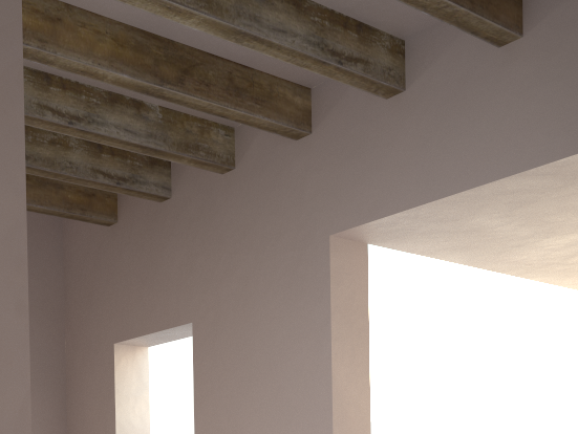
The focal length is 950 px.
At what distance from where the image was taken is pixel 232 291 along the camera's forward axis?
15.5 feet

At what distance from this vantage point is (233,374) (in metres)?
4.61

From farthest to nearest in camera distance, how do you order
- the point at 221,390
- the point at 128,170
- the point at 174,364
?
the point at 174,364 > the point at 128,170 > the point at 221,390

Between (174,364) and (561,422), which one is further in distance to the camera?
(174,364)

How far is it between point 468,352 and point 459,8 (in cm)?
414

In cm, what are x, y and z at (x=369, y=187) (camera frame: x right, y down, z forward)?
(33, -11, 415)

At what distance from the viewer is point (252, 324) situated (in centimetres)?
457

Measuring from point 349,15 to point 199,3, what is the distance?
711 millimetres

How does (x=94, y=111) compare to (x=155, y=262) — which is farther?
(x=155, y=262)

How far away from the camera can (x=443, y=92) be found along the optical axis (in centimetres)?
395

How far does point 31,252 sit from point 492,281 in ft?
10.9

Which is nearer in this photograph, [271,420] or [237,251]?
[271,420]

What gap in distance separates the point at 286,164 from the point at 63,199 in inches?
58.7

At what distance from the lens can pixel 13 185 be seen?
843 millimetres

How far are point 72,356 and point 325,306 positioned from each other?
7.31 ft

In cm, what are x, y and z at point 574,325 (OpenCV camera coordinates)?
(193, 72, 663)

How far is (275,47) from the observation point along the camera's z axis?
12.2 ft

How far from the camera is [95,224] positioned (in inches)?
229

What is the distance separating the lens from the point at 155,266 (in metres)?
5.27

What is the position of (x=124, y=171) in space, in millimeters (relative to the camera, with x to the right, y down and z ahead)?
(-834, -223, 5079)

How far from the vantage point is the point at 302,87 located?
4503mm

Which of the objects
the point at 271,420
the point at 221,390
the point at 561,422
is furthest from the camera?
the point at 561,422

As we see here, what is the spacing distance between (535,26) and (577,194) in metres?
0.62
